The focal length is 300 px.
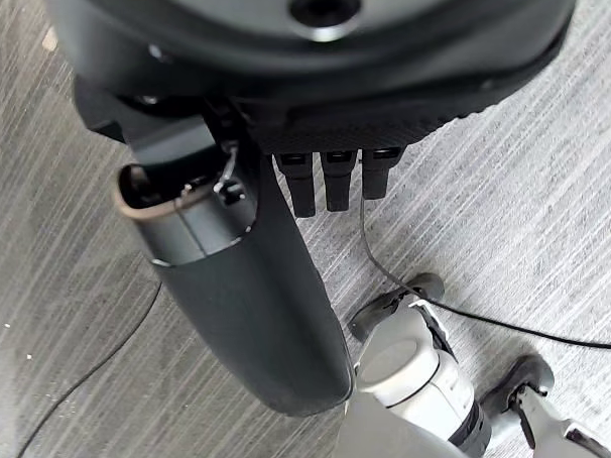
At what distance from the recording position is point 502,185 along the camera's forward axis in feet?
1.841

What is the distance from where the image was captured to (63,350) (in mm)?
792

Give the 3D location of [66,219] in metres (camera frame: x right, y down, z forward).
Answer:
(-0.620, -0.024, 0.800)

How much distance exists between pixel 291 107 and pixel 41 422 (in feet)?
3.774

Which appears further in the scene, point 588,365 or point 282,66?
point 588,365

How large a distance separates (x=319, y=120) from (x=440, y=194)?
581 millimetres

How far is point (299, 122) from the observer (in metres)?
0.063

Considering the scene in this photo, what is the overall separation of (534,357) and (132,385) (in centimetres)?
87.5

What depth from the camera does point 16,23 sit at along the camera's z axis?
87.1 centimetres

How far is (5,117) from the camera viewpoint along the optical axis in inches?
34.12

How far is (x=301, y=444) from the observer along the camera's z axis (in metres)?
0.633

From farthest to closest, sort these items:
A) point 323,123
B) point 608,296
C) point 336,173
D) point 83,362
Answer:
point 83,362, point 608,296, point 336,173, point 323,123

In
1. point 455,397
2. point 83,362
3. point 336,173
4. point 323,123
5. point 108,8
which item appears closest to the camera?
point 108,8

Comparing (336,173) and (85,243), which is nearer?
(336,173)

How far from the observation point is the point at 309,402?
0.317ft

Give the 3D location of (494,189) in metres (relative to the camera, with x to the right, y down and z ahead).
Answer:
(0.348, -0.073, 0.563)

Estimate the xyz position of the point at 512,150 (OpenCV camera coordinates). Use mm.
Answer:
(376, -141, 559)

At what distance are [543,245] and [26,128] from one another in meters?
1.259

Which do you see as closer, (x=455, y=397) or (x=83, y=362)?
(x=455, y=397)

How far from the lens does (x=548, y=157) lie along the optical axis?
1.792 feet

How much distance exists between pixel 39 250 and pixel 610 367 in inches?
51.12

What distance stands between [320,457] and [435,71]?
30.10 inches

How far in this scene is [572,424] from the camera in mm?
397
